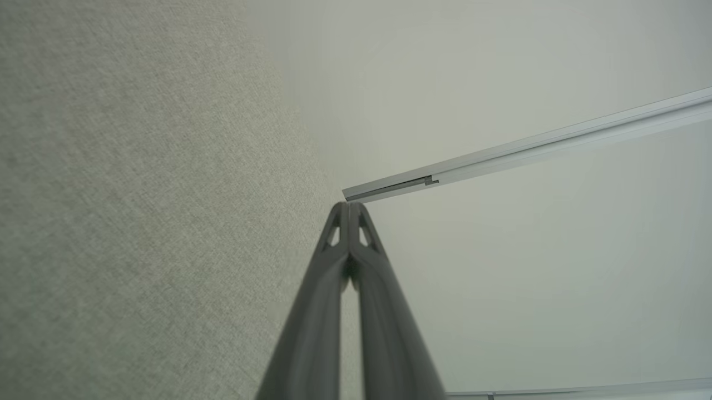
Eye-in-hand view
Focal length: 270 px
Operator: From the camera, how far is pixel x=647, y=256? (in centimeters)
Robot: 70.1
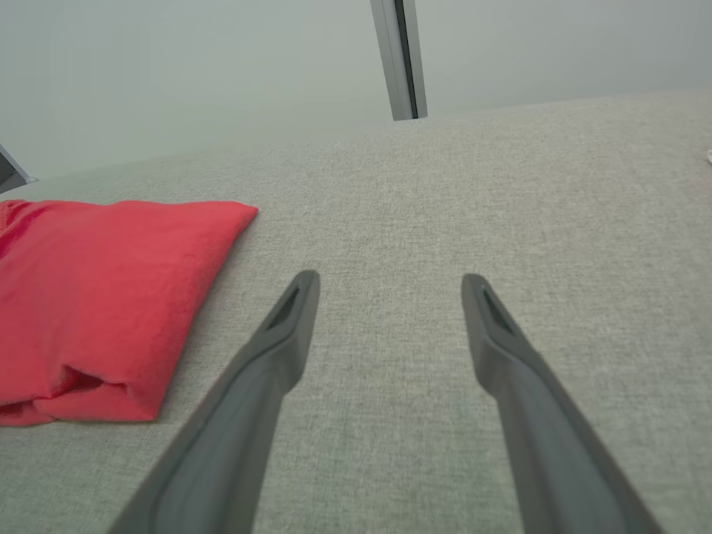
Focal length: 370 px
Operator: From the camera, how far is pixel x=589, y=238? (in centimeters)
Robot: 17.8
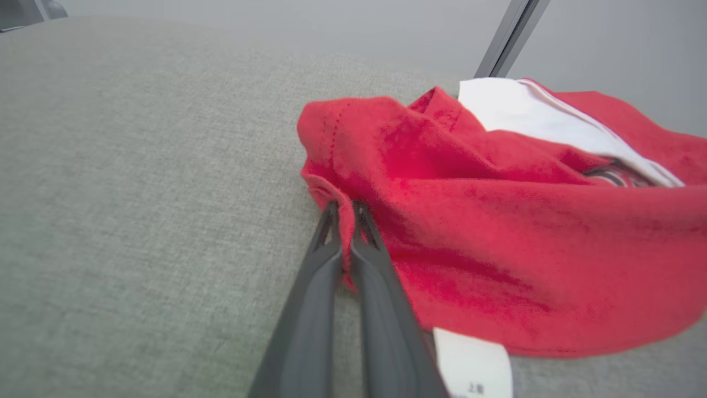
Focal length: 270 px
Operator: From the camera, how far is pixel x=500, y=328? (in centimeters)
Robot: 9.8
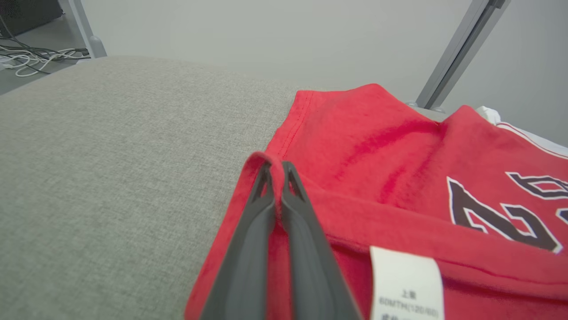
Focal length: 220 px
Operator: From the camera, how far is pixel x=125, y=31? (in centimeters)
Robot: 63.0
